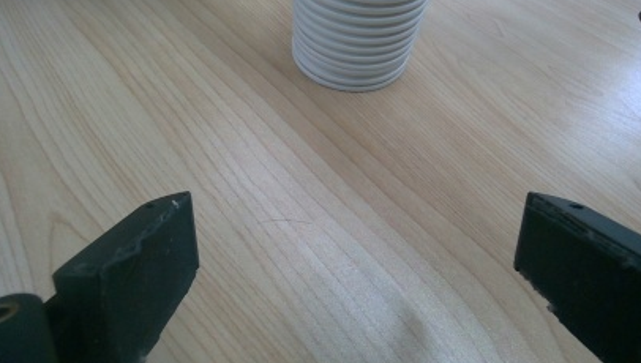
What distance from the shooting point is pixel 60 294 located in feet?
0.183

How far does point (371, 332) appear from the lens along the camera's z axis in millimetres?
129

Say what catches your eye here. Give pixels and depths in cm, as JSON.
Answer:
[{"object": "wooden table", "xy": [608, 43], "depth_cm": 24.7}]

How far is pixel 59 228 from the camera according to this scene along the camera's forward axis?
143 mm

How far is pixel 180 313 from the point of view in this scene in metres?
0.128

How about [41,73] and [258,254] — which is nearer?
[258,254]

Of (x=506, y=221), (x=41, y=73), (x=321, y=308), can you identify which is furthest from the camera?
(x=41, y=73)

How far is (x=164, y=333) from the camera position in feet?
0.408

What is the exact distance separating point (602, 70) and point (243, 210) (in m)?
0.253

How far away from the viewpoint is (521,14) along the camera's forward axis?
0.260 metres

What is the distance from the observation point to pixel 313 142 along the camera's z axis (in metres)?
0.177

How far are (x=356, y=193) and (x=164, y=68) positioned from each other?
0.437 ft

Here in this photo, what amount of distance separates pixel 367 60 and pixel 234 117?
76mm

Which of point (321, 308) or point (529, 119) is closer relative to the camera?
point (321, 308)

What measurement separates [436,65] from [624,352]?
0.189 metres

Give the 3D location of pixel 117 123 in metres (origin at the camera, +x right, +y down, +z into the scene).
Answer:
(-0.103, -0.029, 0.175)

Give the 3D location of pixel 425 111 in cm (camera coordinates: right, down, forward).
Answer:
(6.0, -4.0, 19.5)

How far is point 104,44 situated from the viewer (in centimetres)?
20.7
